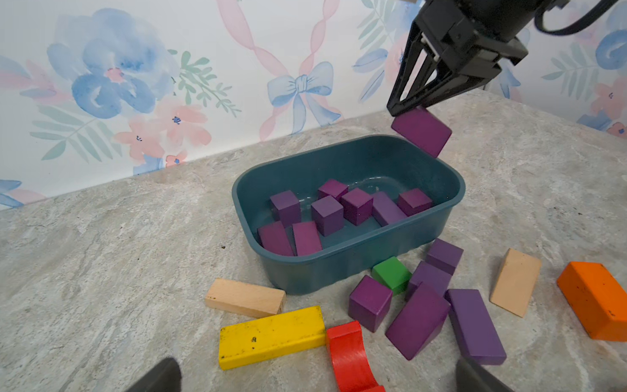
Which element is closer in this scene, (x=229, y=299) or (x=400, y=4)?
(x=229, y=299)

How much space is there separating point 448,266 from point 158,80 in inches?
19.03

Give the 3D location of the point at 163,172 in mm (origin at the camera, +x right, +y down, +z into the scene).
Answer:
(-249, -36, 479)

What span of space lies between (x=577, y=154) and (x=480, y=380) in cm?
55.5

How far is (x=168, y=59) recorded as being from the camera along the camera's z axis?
45.4cm

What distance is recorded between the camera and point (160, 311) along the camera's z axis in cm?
28.1

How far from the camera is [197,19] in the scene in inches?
17.60

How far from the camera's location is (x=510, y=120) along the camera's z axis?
567mm

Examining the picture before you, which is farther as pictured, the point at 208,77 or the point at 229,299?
the point at 208,77

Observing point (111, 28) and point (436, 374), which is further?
point (111, 28)

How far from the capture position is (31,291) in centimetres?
30.8

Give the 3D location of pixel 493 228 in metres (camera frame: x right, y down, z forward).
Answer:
(0.219, 0.038, 0.341)

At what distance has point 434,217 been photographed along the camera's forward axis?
287 millimetres

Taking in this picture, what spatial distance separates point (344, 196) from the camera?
354 mm

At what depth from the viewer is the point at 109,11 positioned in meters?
0.402

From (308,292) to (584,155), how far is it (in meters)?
0.503

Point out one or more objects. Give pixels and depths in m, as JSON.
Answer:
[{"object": "tilted purple brick", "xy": [421, 129], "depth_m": 0.286}]

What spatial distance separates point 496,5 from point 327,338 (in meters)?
0.269
